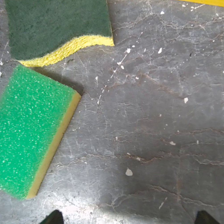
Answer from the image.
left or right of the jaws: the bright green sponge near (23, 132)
left
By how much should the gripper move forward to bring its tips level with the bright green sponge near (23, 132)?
2.9 inches
